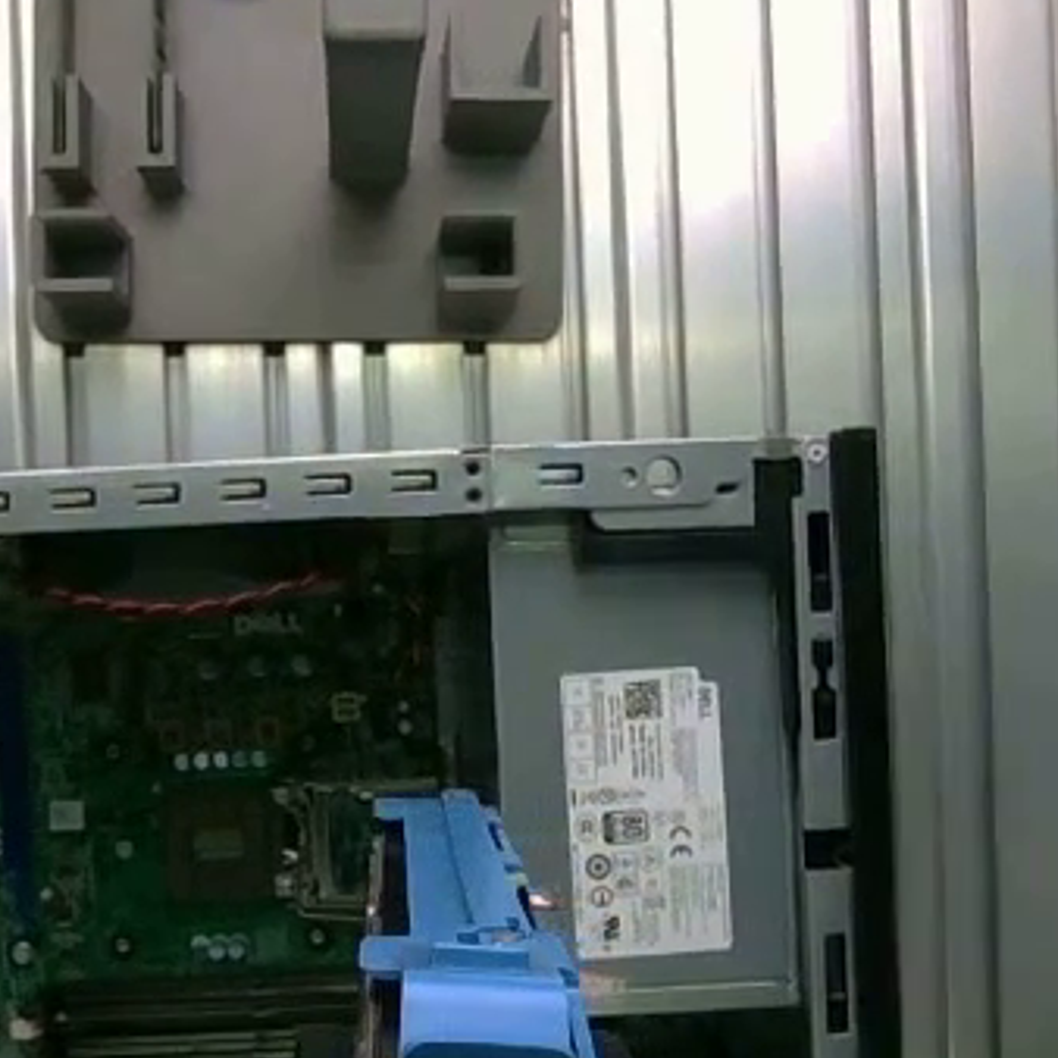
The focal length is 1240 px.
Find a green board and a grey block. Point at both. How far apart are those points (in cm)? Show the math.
Green board: at (98, 840), depth ≈ 47.1 cm
Grey block: at (298, 123), depth ≈ 48.1 cm
Gap across the image ≈ 28.7 cm
Depth gap = 48.1 − 47.1 = 1.0 cm
Total distance = √(gap across the image² + depth gap²) = √(28.7² + 1.0²) = 28.7 cm
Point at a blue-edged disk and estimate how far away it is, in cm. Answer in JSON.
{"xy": [464, 987], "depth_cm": 12.9}
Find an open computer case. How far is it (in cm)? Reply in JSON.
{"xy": [226, 489], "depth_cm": 31.7}
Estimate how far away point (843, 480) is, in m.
0.321
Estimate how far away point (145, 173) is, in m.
0.465
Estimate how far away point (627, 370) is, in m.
0.494
